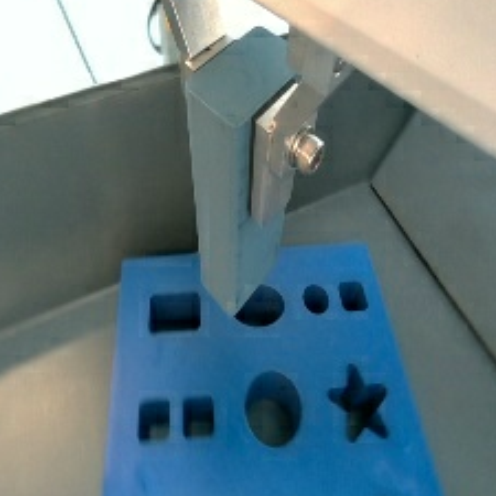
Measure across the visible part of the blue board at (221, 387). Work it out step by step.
Actual size ≈ 22.4 cm
Edges: (113, 387), (406, 387)
Size in the image = 406 - 113 = 293 px
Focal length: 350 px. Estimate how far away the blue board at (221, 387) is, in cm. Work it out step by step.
Distance from the camera = focal length × actual size / size in the image = 350 × 22.4 / 293 = 26.8 cm
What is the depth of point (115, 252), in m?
0.345
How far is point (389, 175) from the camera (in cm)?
40.8
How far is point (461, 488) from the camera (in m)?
0.277
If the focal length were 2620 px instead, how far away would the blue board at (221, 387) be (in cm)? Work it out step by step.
Distance from the camera = focal length × actual size / size in the image = 2620 × 22.4 / 293 = 200.3 cm
